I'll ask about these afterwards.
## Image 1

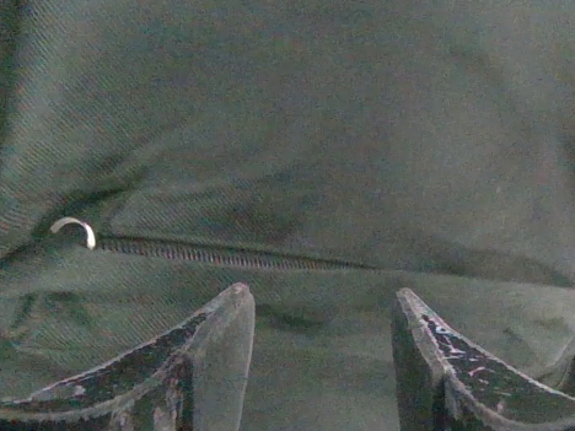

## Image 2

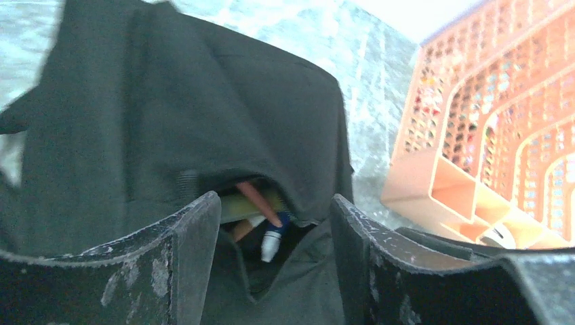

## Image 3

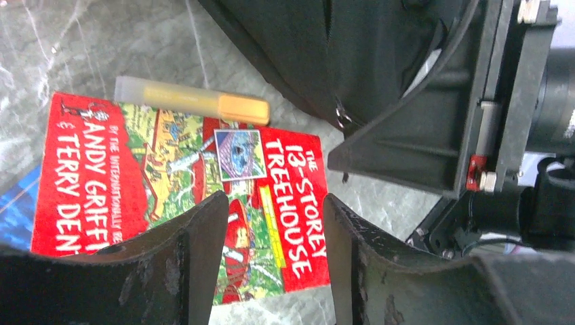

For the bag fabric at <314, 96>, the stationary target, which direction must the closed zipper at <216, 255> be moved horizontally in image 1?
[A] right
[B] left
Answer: [A] right
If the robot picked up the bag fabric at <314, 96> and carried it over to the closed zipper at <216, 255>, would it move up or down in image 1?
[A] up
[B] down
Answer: [B] down
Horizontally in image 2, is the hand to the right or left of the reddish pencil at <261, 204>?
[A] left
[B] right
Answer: [B] right
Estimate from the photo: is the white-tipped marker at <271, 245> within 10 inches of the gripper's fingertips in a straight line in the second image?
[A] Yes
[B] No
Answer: [A] Yes
